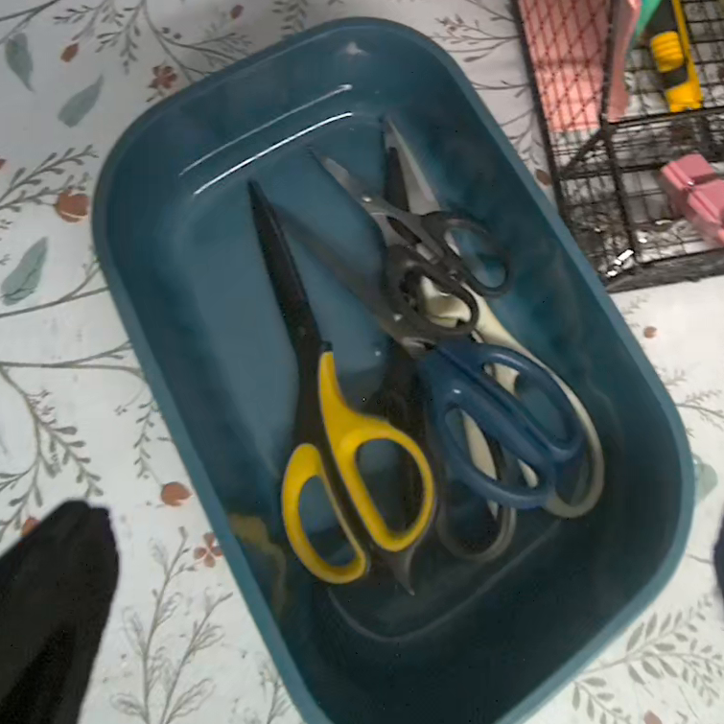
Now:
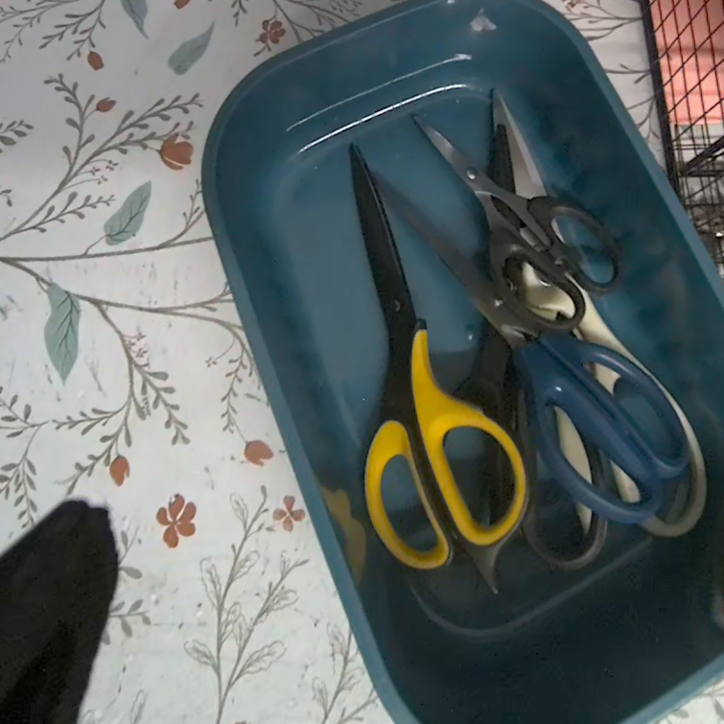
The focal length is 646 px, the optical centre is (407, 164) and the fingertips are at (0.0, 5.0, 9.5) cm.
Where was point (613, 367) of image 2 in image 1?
[510, 365]
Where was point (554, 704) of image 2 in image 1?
[473, 692]
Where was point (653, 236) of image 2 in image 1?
[537, 238]
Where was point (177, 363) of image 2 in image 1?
[85, 416]
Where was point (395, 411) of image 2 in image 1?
[307, 434]
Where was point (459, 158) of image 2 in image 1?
[355, 183]
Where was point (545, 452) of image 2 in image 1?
[449, 454]
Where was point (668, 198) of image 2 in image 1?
[543, 202]
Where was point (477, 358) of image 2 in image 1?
[385, 372]
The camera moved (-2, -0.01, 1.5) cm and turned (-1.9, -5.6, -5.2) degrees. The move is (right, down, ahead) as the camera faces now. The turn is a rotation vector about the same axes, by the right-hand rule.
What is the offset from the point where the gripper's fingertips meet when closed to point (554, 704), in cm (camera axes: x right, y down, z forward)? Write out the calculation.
Match in image 1: (473, 692)
Lens distortion: small
Corrected for the turn = (473, 692) rotated by (1.9, 5.6, 5.2) degrees = (488, 669)
Disparity in x = 488 - 554 = -66 px
Pixels from centre = 488 - 407 = 81 px
Depth = (focal length * move right - pixels from centre * move ahead) / disparity = (646 * (-2) - 81 * 1.5) / (-66) = (-1292 - 121.5) / (-66) = -1413.5 / (-66) = 21.4 cm
Right of the camera: about 4.9 cm
Down from the camera: about 16.8 cm
From the fingertips = (right, down, depth) - fingertips = (4.9, 16.8, 21.4) - (0.0, 5.0, 9.5) = (4.9, 11.8, 11.9) cm
Between the fingers? no
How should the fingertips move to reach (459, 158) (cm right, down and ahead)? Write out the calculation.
Match in image 1: (355, 183)
Lens distortion: small
Corrected for the turn = (355, 183) rotated by (1.9, 5.6, 5.2) degrees = (418, 160)
Disparity in x = 418 - 459 = -41 px
Pixels from centre = 418 - 407 = 11 px
Depth = (focal length * move right - pixels from centre * move ahead) / disparity = (646 * (-2) - 11 * 1.5) / (-41) = (-1292 - 16.5) / (-41) = -1308.5 / (-41) = 31.9 cm
Right of the camera = (x - centre x) * depth / focal length = (459 - 407) * 31.9 / 646 = 2.6 cm
Down from the camera = (y - centre y) * depth / focal length = (158 - 164) * 31.9 / 646 = -0.3 cm
From the fingertips = (right, down, depth) - fingertips = (2.6, -0.3, 31.9) - (0.0, 5.0, 9.5) = (2.6, -5.3, 22.4) cm
Between the fingers? no
